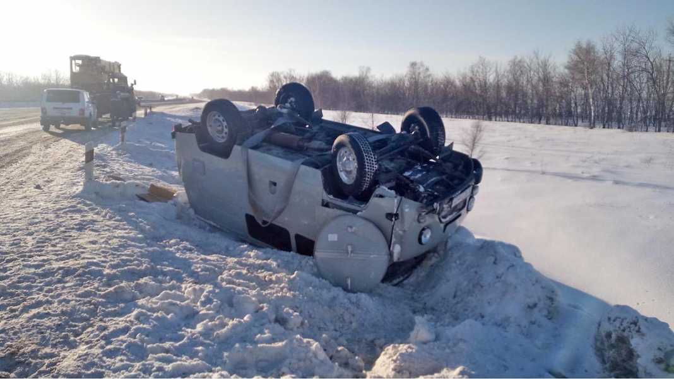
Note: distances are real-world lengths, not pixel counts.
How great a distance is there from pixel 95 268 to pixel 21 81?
6069 centimetres

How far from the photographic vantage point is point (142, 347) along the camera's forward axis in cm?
344

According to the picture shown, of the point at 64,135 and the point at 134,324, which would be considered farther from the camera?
the point at 64,135

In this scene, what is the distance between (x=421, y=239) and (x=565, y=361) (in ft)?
5.40

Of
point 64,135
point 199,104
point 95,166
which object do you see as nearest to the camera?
point 95,166

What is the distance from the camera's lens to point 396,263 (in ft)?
17.1

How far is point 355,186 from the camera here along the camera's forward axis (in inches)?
190

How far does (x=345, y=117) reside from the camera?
2148 centimetres

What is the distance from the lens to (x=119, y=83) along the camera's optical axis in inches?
1086

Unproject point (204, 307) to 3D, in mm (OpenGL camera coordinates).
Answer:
(-1110, -986, -4078)

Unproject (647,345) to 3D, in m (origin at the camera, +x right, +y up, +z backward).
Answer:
(2.16, -1.09, -3.40)

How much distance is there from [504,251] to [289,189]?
239 centimetres

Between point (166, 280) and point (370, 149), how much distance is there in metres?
2.31

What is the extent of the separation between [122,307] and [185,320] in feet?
1.80

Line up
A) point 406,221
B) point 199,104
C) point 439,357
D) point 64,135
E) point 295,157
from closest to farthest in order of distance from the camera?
point 439,357 < point 406,221 < point 295,157 < point 64,135 < point 199,104

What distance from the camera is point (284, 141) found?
5.94 metres

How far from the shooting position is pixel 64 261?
15.6 feet

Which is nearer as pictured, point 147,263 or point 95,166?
point 147,263

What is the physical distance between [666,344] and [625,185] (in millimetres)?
7553

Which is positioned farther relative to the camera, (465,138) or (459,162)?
(465,138)

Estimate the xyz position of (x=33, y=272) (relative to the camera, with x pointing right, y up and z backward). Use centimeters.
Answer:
(-277, -76, -445)

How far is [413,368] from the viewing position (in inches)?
132

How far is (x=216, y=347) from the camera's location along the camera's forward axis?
3523mm
